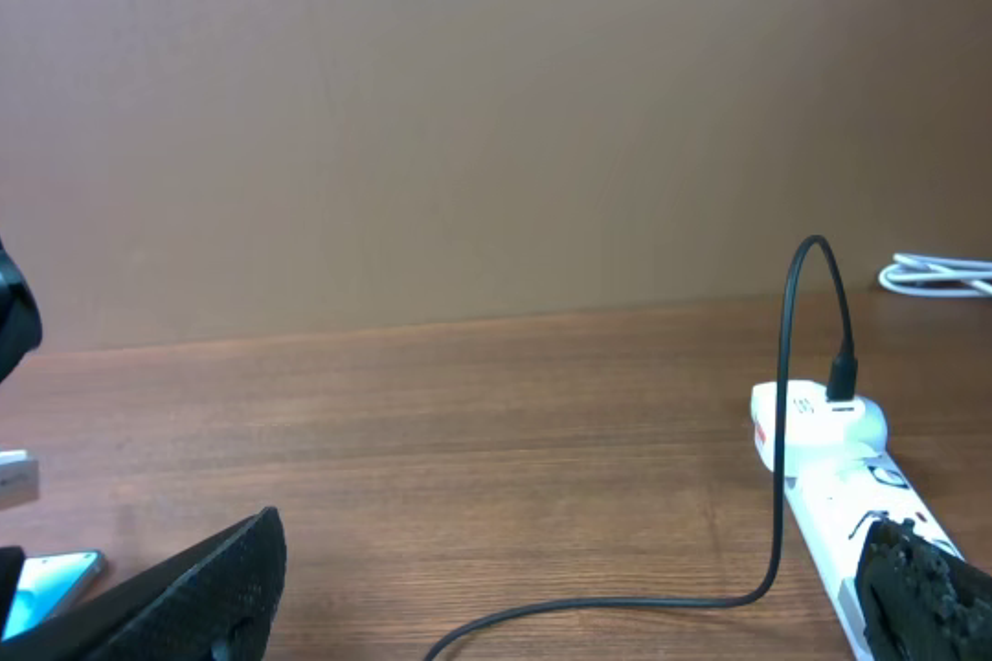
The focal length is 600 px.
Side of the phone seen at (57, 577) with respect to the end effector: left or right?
left
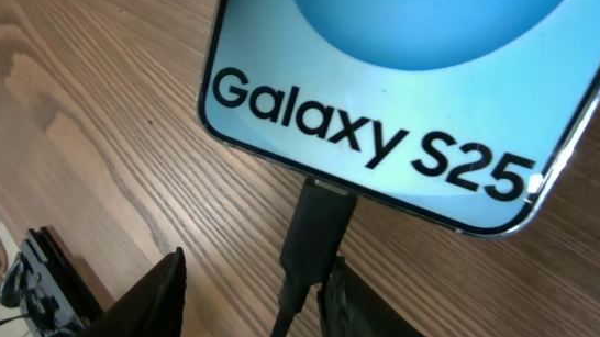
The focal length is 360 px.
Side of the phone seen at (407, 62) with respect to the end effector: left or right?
right
